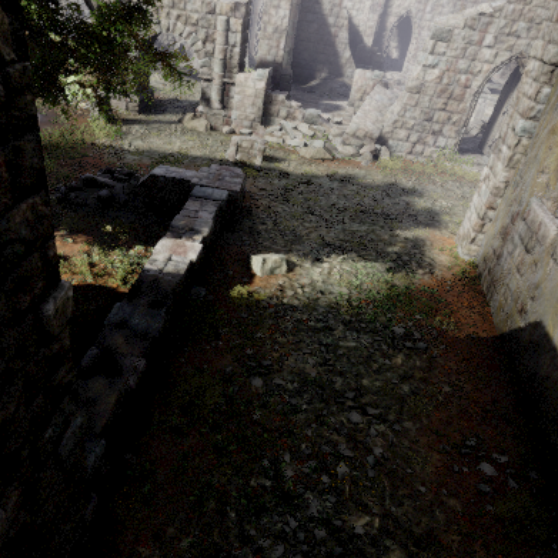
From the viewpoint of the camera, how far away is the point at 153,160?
16685 millimetres

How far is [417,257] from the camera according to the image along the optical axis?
41.5ft

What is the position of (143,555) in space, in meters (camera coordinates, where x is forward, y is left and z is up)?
(4.84, 1.54, -3.14)

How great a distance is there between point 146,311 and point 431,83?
1683cm

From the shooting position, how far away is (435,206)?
16405mm

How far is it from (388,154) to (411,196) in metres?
3.98

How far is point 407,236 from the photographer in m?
13.8

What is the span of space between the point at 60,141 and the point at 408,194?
42.0 ft

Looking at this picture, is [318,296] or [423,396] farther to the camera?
[318,296]

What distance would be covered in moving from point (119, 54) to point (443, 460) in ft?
27.4

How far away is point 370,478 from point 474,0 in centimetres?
3816

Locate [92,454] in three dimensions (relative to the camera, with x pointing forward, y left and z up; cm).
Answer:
(509, 222, -208)

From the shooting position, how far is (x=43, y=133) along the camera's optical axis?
1709 centimetres

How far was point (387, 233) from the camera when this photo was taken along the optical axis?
45.2ft

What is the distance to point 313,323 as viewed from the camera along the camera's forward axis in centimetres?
936

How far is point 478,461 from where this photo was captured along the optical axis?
6923mm

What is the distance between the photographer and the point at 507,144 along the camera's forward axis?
11.8 metres

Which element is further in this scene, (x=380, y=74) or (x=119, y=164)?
(x=380, y=74)

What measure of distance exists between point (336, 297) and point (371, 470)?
4.46 meters

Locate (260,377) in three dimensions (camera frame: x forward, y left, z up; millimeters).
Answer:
(7565, 327, -1665)

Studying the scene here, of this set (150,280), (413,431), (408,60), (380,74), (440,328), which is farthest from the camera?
(408,60)

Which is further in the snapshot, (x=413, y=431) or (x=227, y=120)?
(x=227, y=120)

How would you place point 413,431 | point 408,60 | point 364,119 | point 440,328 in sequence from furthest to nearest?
1. point 408,60
2. point 364,119
3. point 440,328
4. point 413,431
